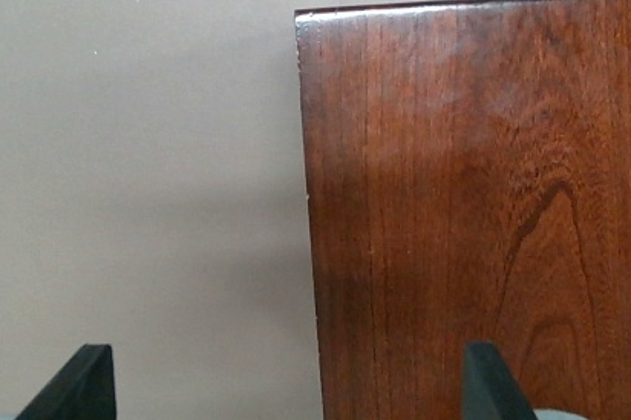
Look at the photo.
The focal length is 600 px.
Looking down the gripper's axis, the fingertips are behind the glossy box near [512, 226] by 21 centimetres.
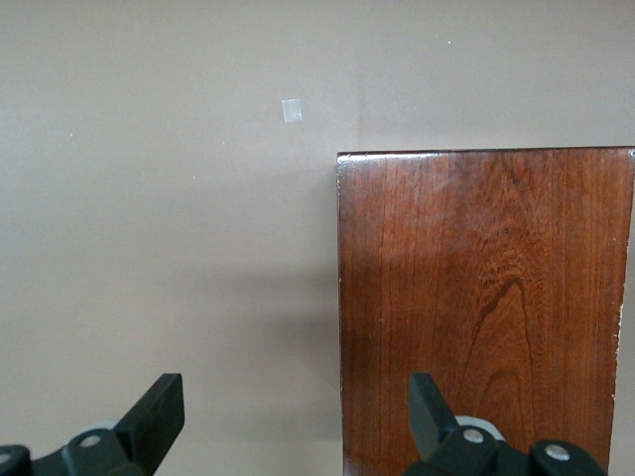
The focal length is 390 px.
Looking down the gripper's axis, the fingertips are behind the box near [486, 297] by 18 centimetres.
